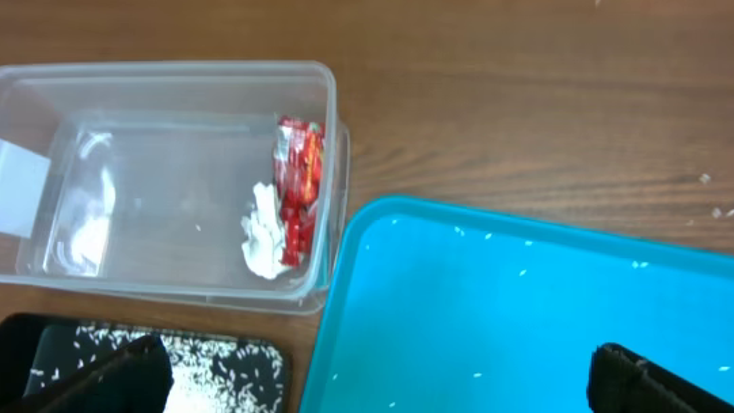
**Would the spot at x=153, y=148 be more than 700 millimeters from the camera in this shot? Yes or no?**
No.

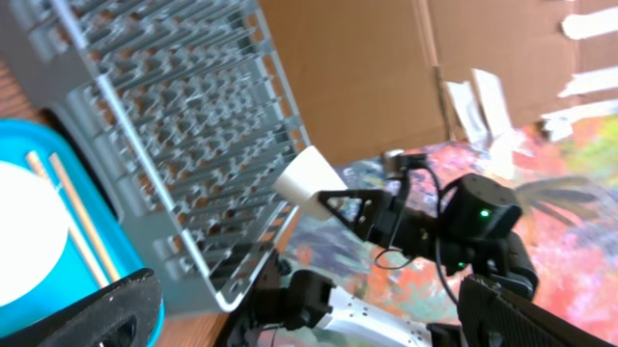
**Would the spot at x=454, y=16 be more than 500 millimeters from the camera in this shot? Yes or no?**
Yes.

